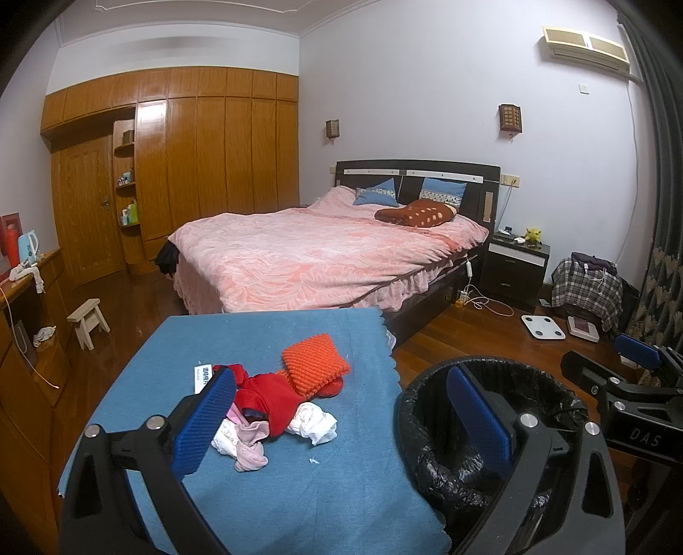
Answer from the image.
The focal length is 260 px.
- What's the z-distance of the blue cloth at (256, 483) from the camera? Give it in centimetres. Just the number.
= 26
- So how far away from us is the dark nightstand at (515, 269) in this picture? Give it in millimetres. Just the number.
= 1591
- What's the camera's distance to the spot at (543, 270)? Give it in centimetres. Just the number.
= 143
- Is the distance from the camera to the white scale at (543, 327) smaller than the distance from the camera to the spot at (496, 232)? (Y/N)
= Y.
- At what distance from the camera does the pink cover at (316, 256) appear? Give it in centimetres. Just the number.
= 103
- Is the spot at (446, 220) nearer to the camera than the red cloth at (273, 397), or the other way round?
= red cloth at (273, 397)
